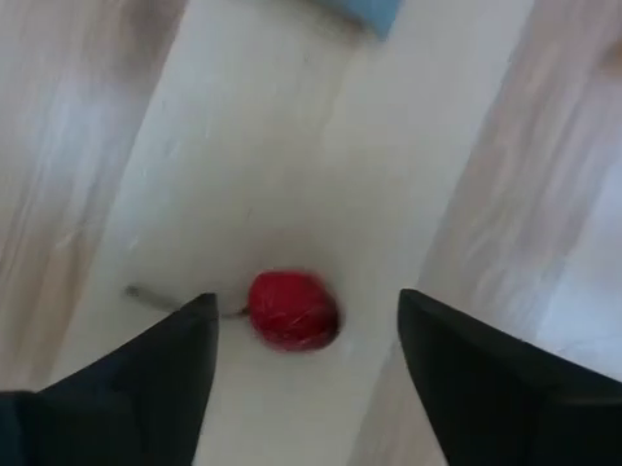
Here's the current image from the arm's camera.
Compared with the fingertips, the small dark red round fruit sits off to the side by 4 mm left.
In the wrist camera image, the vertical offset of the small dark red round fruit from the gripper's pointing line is 3 mm up.
